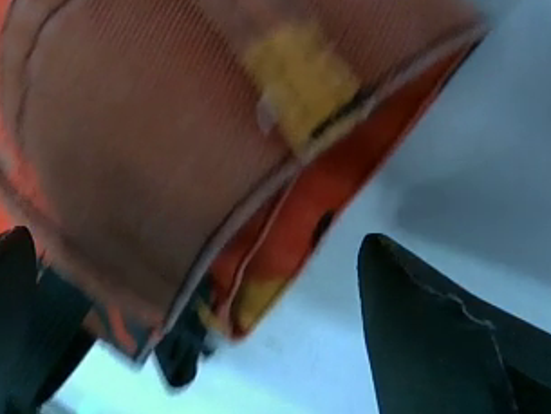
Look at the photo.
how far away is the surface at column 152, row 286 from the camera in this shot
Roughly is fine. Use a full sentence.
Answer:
Relative to the camera, the surface at column 152, row 286 sits at a depth of 12 cm.
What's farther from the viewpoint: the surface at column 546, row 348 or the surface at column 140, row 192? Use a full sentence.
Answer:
Given the surface at column 546, row 348 and the surface at column 140, row 192, the farther one from the lens is the surface at column 140, row 192.
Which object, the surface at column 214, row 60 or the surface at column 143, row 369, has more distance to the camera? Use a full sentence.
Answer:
Of the two, the surface at column 214, row 60 and the surface at column 143, row 369, the farther is the surface at column 143, row 369.
